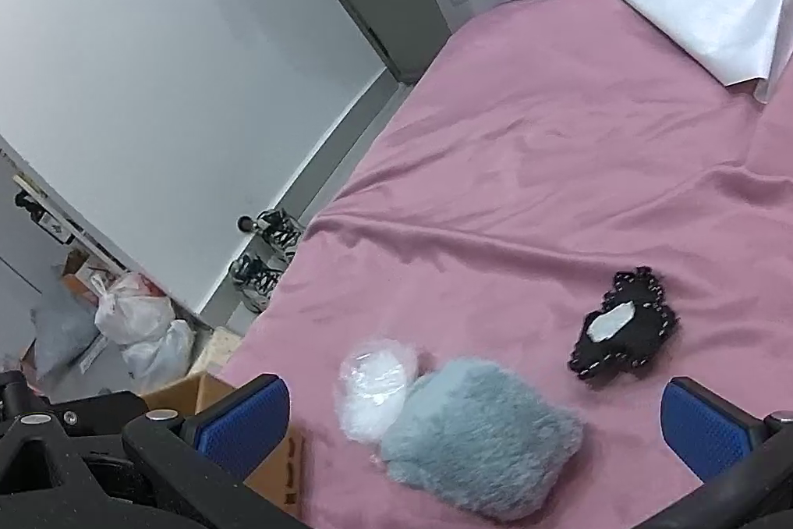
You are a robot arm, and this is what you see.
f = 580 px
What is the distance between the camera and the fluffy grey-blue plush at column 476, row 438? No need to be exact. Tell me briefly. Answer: 231 millimeters.
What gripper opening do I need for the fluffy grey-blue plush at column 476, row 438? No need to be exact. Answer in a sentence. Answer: That'd be about 76 millimeters.
